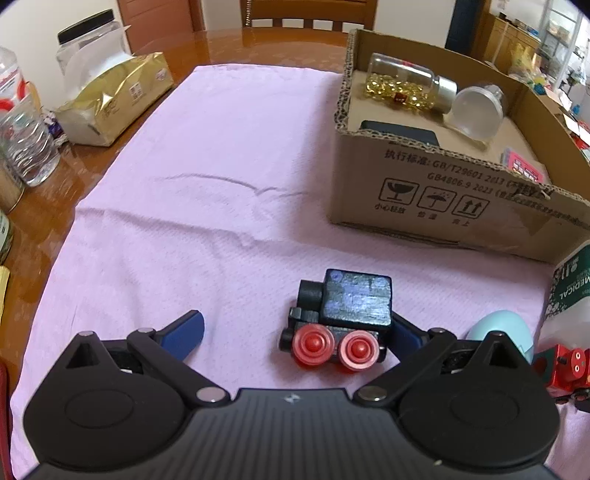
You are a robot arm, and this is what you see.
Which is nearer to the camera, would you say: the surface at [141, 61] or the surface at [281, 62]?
The surface at [141, 61]

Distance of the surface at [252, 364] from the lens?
13.7 centimetres

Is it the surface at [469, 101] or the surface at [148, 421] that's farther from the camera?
The surface at [469, 101]

